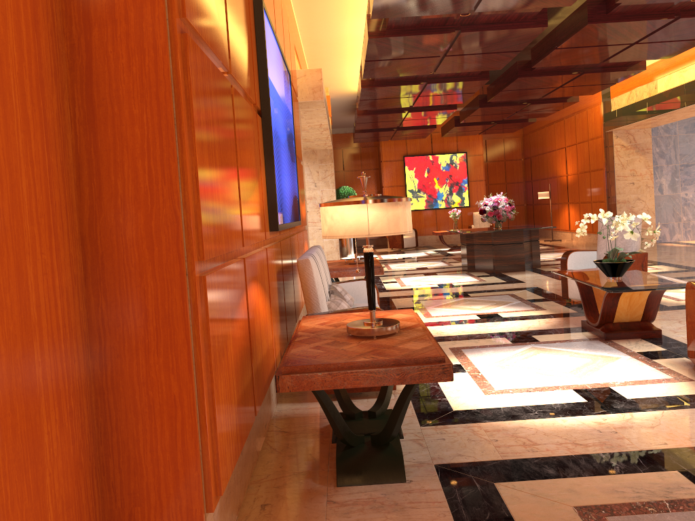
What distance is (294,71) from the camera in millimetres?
7223

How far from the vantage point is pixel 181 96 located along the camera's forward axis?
1.93 meters

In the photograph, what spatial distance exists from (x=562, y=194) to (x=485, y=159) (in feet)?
13.4

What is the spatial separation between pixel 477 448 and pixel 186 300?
1.80 m

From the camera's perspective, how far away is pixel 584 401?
3579mm

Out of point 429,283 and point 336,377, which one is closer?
point 336,377

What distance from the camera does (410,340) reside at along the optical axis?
9.15 feet

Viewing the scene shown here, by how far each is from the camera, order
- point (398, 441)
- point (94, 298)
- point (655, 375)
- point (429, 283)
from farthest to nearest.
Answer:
point (429, 283), point (655, 375), point (398, 441), point (94, 298)

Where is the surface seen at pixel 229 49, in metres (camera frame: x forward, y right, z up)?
(2.77, -0.54, 0.86)

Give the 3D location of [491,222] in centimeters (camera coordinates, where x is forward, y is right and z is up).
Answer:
(1083, 260, 26)

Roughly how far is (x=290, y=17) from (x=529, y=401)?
570 cm

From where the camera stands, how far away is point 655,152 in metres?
14.4

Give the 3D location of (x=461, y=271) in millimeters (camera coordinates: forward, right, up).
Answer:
(11121, 2102, -639)

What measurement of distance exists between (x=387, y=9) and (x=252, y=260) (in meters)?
4.13

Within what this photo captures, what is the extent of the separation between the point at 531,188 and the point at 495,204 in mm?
10433

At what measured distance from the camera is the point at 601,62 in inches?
383

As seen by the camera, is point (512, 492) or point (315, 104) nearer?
point (512, 492)

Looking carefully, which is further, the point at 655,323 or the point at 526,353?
the point at 655,323

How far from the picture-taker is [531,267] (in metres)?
10.7

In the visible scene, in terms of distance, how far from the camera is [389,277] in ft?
35.8

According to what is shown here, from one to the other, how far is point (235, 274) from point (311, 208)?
38.5 feet

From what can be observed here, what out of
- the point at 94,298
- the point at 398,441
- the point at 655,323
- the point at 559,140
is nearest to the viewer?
the point at 94,298

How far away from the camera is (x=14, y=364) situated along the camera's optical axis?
59.0 inches
